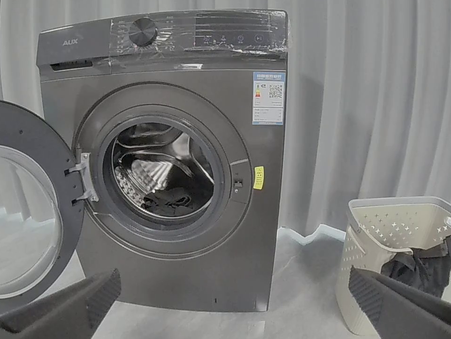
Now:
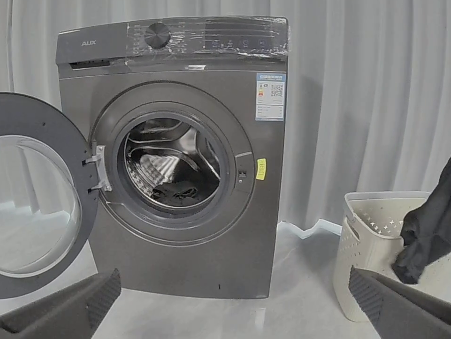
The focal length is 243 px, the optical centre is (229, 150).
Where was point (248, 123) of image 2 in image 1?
[243, 127]
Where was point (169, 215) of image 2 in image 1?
[161, 226]
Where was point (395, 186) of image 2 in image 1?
[399, 191]
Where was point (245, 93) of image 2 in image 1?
[240, 94]
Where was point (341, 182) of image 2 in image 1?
[343, 186]
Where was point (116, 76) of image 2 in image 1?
[101, 77]
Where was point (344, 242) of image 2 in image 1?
[348, 252]
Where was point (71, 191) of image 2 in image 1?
[52, 203]
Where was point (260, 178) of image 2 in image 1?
[257, 187]
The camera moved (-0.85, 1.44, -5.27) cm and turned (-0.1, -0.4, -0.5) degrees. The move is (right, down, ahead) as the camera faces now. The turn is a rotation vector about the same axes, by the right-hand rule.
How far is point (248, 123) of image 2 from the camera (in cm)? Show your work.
Same point in image 1: (243, 127)
Lens distortion: small
With the camera's turn undone = (243, 127) rotated by (0.1, 0.4, 0.5) degrees = (245, 127)
Parallax in y = 127 − 123 = 4 px, too small to triangulate
Depth ≈ 57.5 cm
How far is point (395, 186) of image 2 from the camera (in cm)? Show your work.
Same point in image 1: (399, 191)
Lens distortion: too large to triangulate
Depth ≈ 101.2 cm
